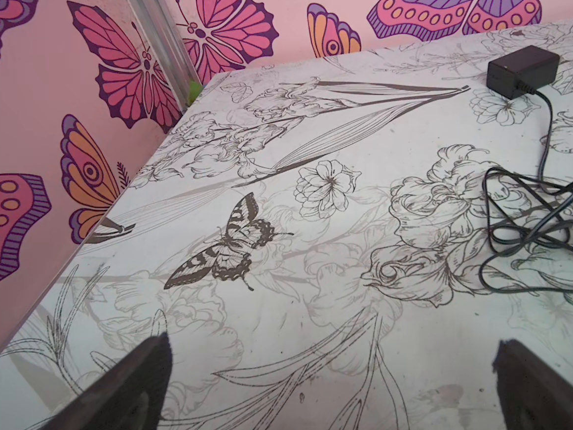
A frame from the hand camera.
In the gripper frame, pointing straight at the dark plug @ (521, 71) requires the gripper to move up.
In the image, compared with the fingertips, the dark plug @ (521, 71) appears higher.
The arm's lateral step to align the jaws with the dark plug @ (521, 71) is 0.172 meters right.
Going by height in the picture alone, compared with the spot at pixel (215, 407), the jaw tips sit higher.
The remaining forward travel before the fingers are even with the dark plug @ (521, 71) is 0.233 meters.
